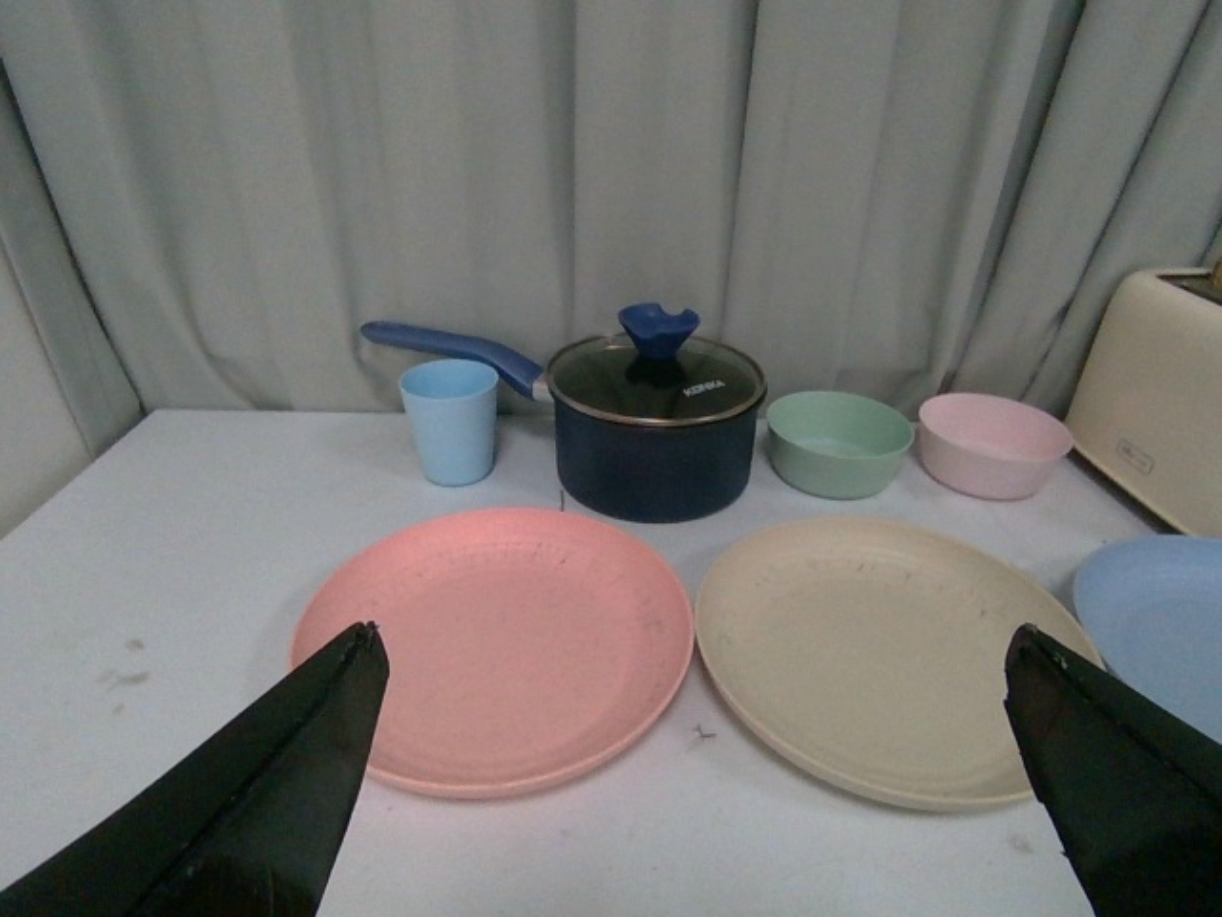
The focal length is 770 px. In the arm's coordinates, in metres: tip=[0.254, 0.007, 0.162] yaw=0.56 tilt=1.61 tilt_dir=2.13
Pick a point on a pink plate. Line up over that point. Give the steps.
Pink plate: at (537, 629)
Spot straight below the gripper: below the picture
Error right in the picture ≈ -0.045 m
Error up in the picture ≈ 0.294 m
Picture right, in the arm's axes = (cos(yaw), sin(yaw)) = (cos(0.56), sin(0.56)) = (0.847, 0.531)
Picture up, in the arm's axes = (-sin(yaw), cos(yaw)) = (-0.531, 0.847)
Move = error right · picture right + error up · picture up = -0.045 · (0.847, 0.531) + 0.294 · (-0.531, 0.847) = (-0.194, 0.225) m
Goal = tip + move = (0.254, 0.007) + (-0.194, 0.225) = (0.060, 0.232) m
Length of the move = √((-0.194)² + 0.225²) = 0.297 m
Lined up before the move (within 0.02 m)? 0.297 ≥ 0.02, so no
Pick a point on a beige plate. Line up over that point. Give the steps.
Beige plate: at (854, 635)
Spot straight below the gripper: below the picture
Error right in the picture ≈ 0.148 m
Error up in the picture ≈ 0.284 m
Picture right, in the arm's axes = (cos(yaw), sin(yaw)) = (cos(0.56), sin(0.56)) = (0.847, 0.531)
Picture up, in the arm's axes = (-sin(yaw), cos(yaw)) = (-0.531, 0.847)
Move = error right · picture right + error up · picture up = 0.148 · (0.847, 0.531) + 0.284 · (-0.531, 0.847) = (-0.025, 0.319) m
Goal = tip + move = (0.254, 0.007) + (-0.025, 0.319) = (0.229, 0.326) m
Length of the move = √((-0.025)² + 0.319²) = 0.320 m
Lined up before the move (within 0.02 m)? 0.320 ≥ 0.02, so no
